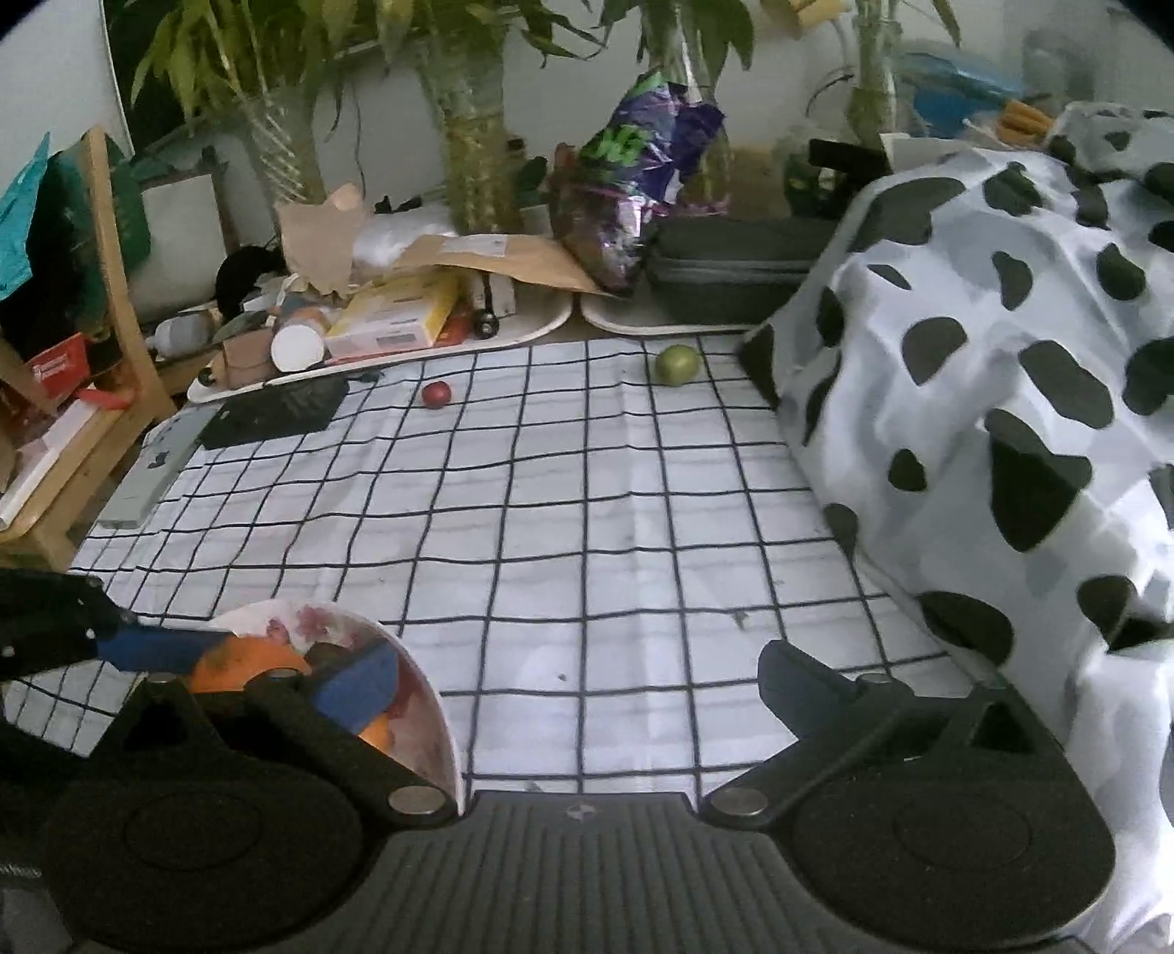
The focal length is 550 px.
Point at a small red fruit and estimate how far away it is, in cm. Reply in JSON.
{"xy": [435, 395], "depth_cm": 39.2}
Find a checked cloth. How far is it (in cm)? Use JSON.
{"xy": [588, 514], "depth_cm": 30.3}
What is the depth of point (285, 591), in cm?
28.7
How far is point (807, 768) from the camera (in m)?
0.061
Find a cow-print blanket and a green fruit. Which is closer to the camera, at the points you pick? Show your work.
Cow-print blanket: at (1012, 353), depth ≈ 23.8 cm
Green fruit: at (677, 365), depth ≈ 37.0 cm
Compare the depths: 23.8 < 37.0
Answer: cow-print blanket
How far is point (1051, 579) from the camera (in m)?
0.157
